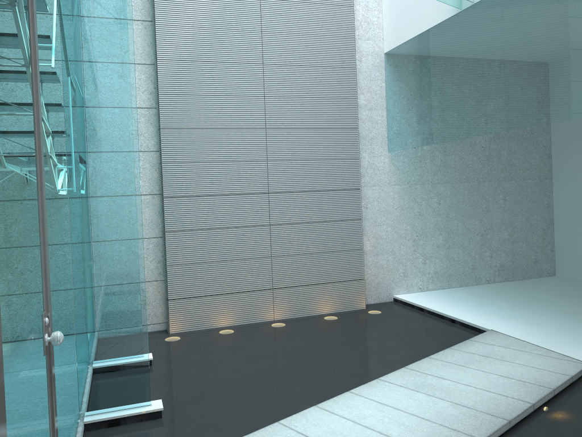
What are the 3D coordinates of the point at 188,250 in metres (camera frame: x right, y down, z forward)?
(-0.94, 0.46, 4.63)

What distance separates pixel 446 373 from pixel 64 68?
9.44ft

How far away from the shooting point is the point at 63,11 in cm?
272

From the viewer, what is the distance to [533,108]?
3.57 m

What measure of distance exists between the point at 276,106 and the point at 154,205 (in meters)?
1.50

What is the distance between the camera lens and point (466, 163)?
584 centimetres

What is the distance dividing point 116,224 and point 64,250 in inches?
16.4

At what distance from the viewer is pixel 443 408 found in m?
2.68

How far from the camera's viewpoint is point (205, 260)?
4.69 meters

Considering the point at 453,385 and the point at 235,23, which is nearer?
the point at 453,385

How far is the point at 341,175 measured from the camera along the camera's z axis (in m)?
5.12

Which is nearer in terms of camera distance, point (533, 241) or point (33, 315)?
point (33, 315)

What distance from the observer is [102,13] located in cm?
278

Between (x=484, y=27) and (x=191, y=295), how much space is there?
3.39 metres

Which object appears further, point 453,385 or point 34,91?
point 453,385

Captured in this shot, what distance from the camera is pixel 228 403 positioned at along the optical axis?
300 cm

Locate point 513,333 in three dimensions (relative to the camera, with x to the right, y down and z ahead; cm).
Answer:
(174, 104, 395)

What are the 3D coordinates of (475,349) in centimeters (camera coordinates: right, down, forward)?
(132, 106, 360)

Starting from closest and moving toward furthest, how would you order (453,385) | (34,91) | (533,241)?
(34,91) < (453,385) < (533,241)

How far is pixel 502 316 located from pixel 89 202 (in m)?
3.60

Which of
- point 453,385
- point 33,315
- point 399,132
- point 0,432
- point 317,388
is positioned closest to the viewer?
point 0,432

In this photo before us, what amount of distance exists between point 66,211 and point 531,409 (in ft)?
8.70

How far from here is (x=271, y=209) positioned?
4.89 metres
